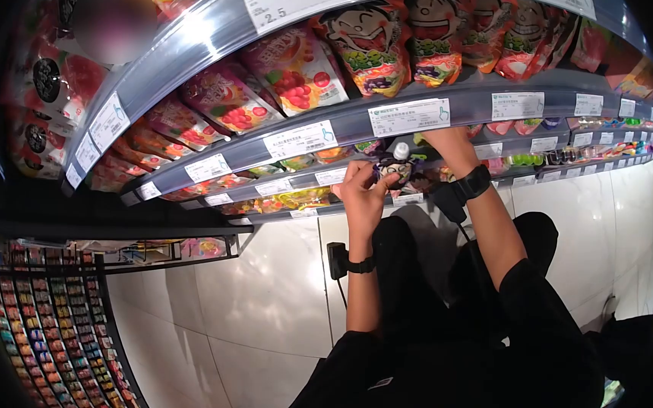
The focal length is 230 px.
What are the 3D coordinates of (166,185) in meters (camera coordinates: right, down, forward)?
(-0.332, -0.037, 0.403)

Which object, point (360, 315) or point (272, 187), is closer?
point (360, 315)

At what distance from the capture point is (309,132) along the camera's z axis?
292 millimetres

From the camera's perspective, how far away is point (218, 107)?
239mm

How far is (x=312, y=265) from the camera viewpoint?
96.2 cm

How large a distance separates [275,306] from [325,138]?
935 mm

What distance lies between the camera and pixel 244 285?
1078 millimetres

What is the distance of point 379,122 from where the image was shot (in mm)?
270

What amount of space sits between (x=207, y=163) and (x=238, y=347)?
3.800ft

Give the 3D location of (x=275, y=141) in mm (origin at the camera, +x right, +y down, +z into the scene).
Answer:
(-70, -86, 307)

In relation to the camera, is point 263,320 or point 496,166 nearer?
point 496,166

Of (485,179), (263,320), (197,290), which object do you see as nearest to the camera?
(485,179)

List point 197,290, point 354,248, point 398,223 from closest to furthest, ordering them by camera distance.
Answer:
1. point 354,248
2. point 398,223
3. point 197,290

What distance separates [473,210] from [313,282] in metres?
0.76

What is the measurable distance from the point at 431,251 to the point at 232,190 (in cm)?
69.1

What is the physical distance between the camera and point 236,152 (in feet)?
1.10

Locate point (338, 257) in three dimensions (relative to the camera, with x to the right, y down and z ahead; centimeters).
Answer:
(2.3, 9.8, 42.2)

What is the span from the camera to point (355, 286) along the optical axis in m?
0.41

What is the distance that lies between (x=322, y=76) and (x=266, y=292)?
101.8 cm

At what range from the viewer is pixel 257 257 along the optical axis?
1.06m

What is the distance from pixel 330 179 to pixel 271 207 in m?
0.34

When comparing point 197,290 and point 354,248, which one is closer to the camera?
point 354,248

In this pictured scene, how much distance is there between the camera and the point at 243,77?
0.20 m
